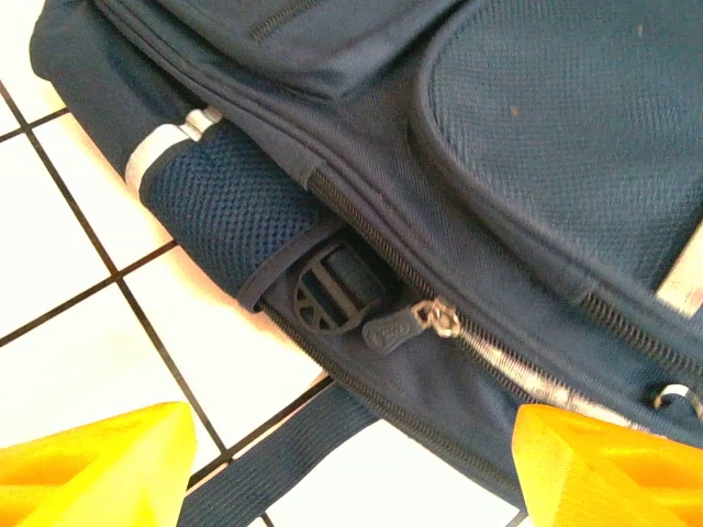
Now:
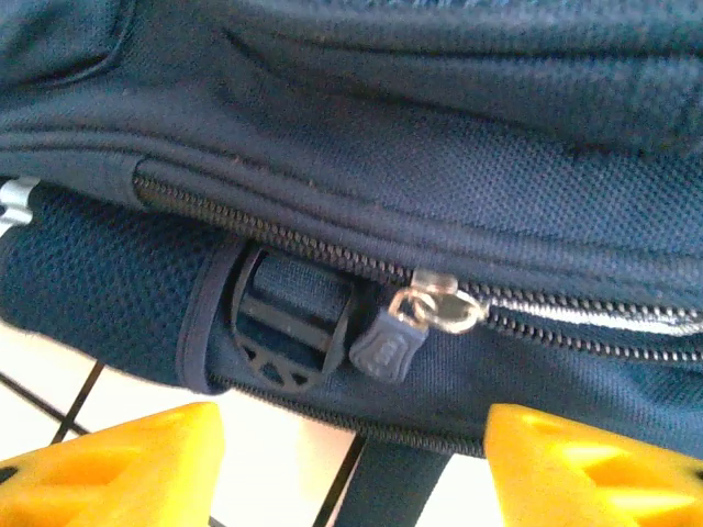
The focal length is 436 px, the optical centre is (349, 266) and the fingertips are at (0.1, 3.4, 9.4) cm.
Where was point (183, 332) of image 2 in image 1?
[266, 262]
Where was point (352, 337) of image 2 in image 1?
[369, 317]
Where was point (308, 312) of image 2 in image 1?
[351, 290]
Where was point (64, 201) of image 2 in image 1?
[232, 143]
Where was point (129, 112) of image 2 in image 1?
[330, 134]
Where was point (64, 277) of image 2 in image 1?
[206, 194]
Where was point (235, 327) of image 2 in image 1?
[301, 276]
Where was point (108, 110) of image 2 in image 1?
[317, 125]
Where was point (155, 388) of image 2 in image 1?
[207, 286]
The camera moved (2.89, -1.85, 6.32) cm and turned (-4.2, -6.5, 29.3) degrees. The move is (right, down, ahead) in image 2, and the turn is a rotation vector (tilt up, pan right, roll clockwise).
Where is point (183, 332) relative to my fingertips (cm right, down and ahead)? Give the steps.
Same point in image 1: (266, 262)
Lens distortion: small
With the camera's turn undone = (266, 262) rotated by (4.2, 6.5, -29.3) degrees = (315, 260)
Parallax in x = 315 - 183 = 132 px
Pixels from centre = 315 - 349 = -34 px
Depth = (focal length * move right - pixels from centre * move ahead) / parallax = (436 * 2.89 - (-34) * 6.32) / 132 = (1260.04 - (-214.88)) / 132 = 1474.92 / 132 = 11.2 cm
Right of the camera = (x - centre x) * depth / focal length = (183 - 349) * 11.2 / 436 = -4.3 cm
Down from the camera = (y - centre y) * depth / focal length = (332 - 266) * 11.2 / 436 = 1.7 cm
From the fingertips = (right, down, depth) - fingertips = (-4.3, 1.7, 11.2) - (0.1, 3.4, 9.4) = (-4.4, -1.7, 1.8) cm
Between the fingers? no
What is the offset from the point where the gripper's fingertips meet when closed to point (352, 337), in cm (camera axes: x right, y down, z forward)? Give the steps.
Same point in image 1: (369, 317)
Lens distortion: small
With the camera's turn undone = (369, 317) rotated by (4.2, 6.5, -29.3) degrees = (431, 258)
Parallax in x = 431 - 352 = 79 px
Pixels from centre = 431 - 349 = 82 px
Depth = (focal length * move right - pixels from centre * move ahead) / parallax = (436 * 2.89 - 82 * 6.32) / 79 = (1260.04 - 518.24) / 79 = 741.8 / 79 = 9.4 cm
Right of the camera = (x - centre x) * depth / focal length = (352 - 349) * 9.4 / 436 = 0.1 cm
Down from the camera = (y - centre y) * depth / focal length = (337 - 266) * 9.4 / 436 = 1.5 cm
From the fingertips = (right, down, depth) - fingertips = (0.1, 1.5, 9.4) - (0.1, 3.4, 9.4) = (0.0, -1.9, 0.0) cm
Between the fingers? maybe
